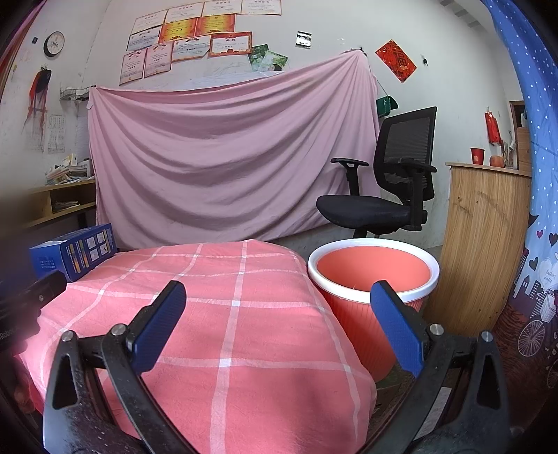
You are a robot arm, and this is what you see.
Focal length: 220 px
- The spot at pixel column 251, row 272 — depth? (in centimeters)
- 34 cm
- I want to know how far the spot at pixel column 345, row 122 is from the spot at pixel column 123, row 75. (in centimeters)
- 154 cm
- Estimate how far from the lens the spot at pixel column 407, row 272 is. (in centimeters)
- 42 cm
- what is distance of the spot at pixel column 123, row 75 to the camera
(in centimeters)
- 93 cm
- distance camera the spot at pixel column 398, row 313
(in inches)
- 3 in
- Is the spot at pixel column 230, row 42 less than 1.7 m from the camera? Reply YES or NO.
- YES
